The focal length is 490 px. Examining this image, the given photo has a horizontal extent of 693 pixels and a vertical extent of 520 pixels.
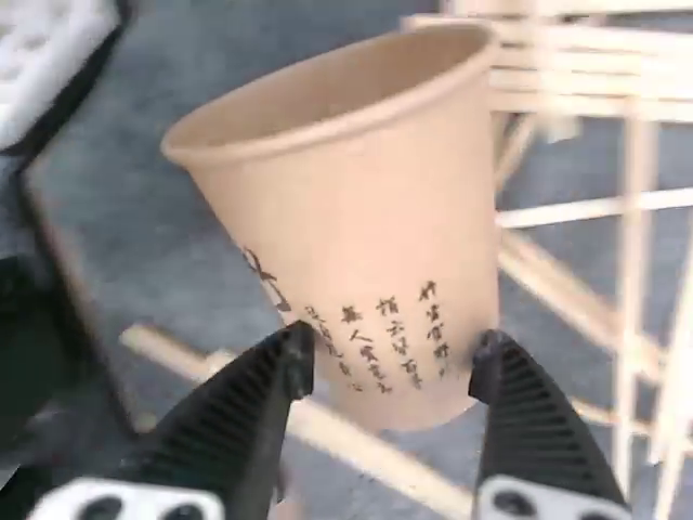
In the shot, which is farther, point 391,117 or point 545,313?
point 545,313

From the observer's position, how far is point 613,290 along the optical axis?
16.7 centimetres

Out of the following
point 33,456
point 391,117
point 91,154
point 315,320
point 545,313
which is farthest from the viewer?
point 33,456

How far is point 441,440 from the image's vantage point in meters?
0.192

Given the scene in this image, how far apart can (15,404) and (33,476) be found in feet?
0.220

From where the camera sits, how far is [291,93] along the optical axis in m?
0.142

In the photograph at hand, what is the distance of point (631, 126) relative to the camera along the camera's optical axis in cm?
14.5

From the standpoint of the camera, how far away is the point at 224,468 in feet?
0.277

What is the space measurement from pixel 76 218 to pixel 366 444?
5.14 inches

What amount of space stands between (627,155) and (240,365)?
5.03 inches

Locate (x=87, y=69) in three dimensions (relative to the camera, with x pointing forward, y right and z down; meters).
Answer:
(0.140, -0.077, -0.054)

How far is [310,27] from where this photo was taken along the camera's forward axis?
135mm

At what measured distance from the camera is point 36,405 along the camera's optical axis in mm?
162

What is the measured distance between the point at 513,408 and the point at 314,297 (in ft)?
0.168

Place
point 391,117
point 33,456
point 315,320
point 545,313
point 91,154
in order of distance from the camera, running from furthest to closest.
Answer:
point 33,456 > point 545,313 > point 91,154 > point 315,320 > point 391,117

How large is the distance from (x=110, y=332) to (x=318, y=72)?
11.5 centimetres

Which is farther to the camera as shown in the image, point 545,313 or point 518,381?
point 545,313

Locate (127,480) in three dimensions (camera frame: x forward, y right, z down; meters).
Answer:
(0.078, -0.036, 0.035)

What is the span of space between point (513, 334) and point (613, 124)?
0.075 metres

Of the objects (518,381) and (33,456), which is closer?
(518,381)

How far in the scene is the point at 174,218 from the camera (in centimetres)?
15.7

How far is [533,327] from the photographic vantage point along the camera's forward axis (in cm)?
17.3

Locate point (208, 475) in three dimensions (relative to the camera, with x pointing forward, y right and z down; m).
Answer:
(0.083, -0.025, 0.036)
